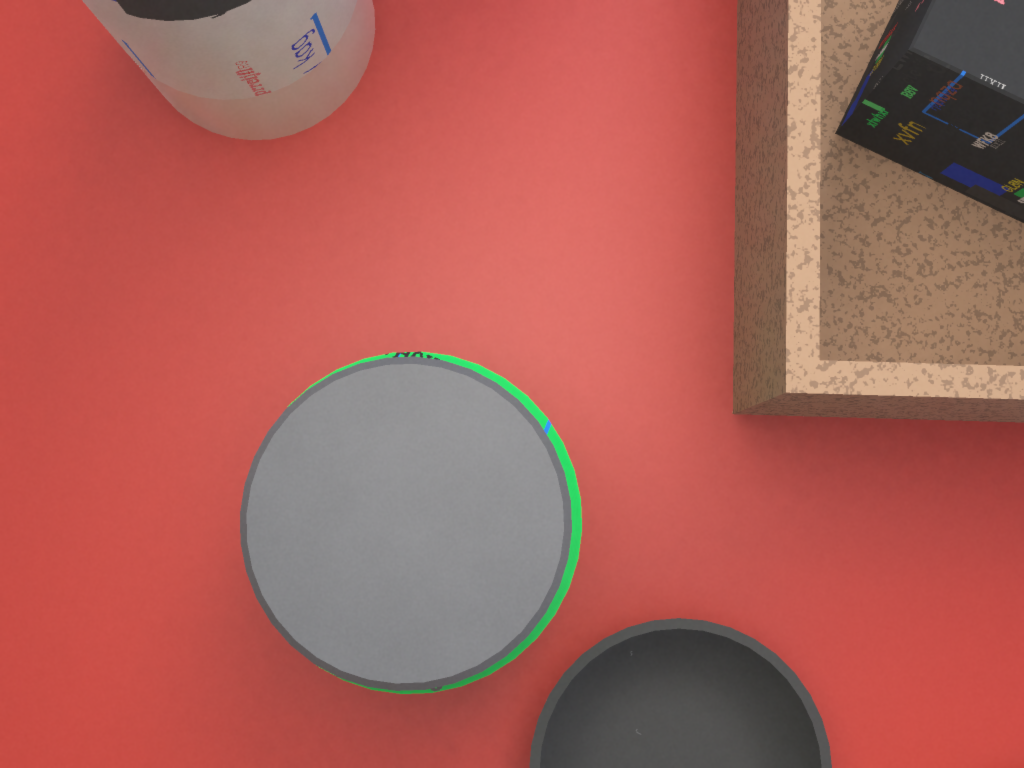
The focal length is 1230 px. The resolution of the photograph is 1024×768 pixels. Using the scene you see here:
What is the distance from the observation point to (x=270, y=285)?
0.392 m

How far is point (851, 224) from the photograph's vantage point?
1.282 feet

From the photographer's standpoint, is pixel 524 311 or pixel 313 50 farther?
pixel 524 311

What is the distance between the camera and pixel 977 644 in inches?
15.00

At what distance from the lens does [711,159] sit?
0.396 m

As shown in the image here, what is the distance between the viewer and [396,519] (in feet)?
0.954

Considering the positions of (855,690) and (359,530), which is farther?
(855,690)

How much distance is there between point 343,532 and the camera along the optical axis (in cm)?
29.0

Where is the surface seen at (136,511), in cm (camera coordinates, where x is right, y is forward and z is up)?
(-11.7, 38.5, -4.0)

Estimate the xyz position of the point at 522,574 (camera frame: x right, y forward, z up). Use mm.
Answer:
(2, 289, -45)

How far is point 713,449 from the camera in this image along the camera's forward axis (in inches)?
15.22

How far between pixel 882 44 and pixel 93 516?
0.937 feet

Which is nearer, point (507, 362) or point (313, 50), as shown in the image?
point (313, 50)

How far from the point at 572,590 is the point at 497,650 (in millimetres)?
97

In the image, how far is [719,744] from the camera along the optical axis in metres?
0.374

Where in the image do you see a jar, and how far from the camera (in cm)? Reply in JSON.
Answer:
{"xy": [411, 522], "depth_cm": 29.1}

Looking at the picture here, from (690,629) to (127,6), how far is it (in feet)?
0.736

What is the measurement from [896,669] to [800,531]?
0.051 metres
